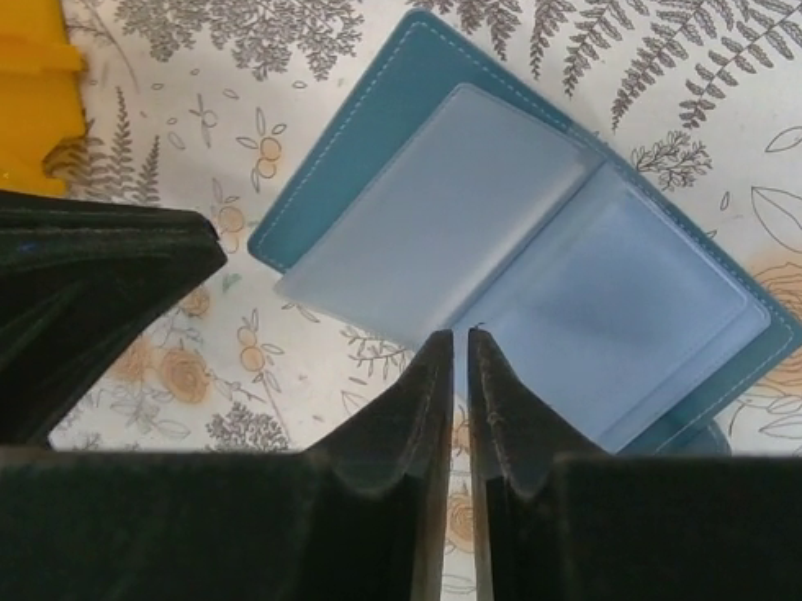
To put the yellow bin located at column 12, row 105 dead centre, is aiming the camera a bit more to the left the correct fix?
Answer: Yes
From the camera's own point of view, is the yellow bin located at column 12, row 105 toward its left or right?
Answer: Left
